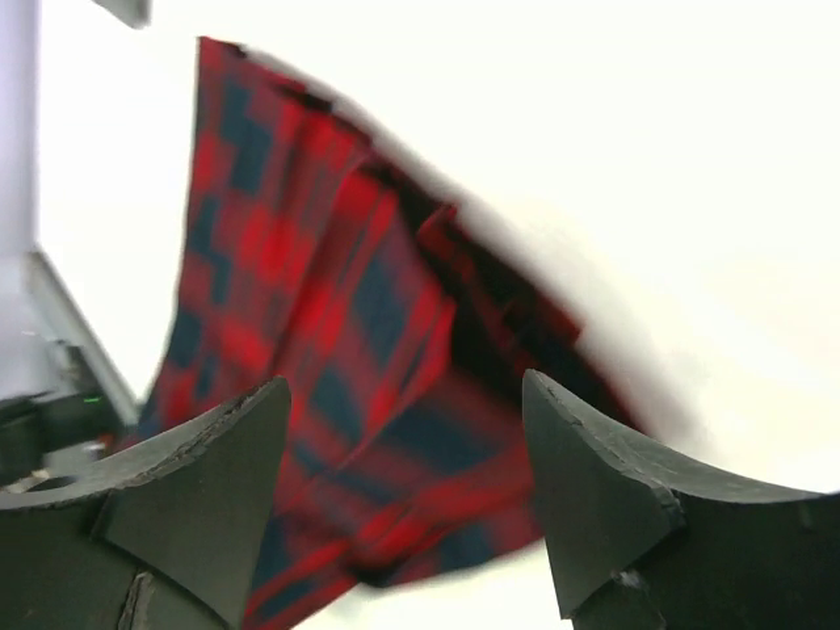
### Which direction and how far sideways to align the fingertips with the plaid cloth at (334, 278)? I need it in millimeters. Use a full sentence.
Compared with the fingertips, the plaid cloth at (334, 278) sits off to the side by 37 millimeters left.

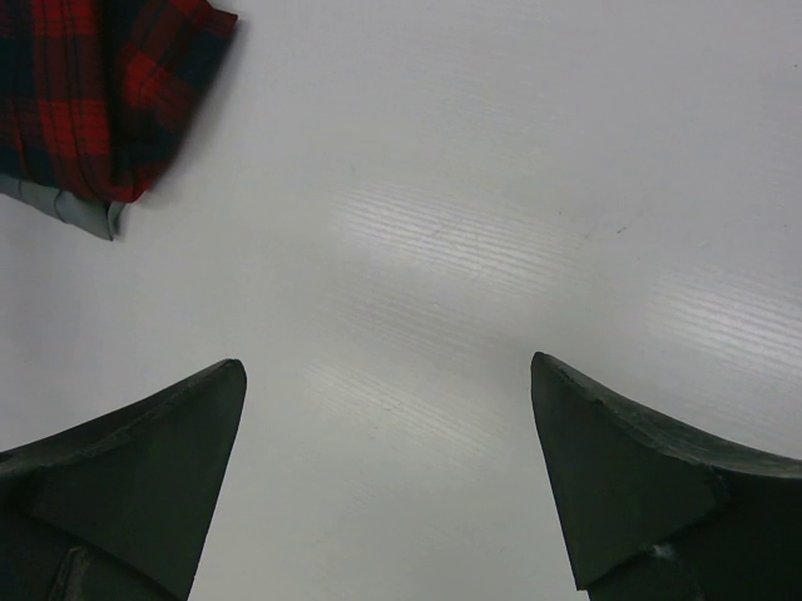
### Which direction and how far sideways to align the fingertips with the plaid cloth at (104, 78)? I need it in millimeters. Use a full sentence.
Compared with the fingertips, the plaid cloth at (104, 78) sits off to the side by 208 millimeters left.

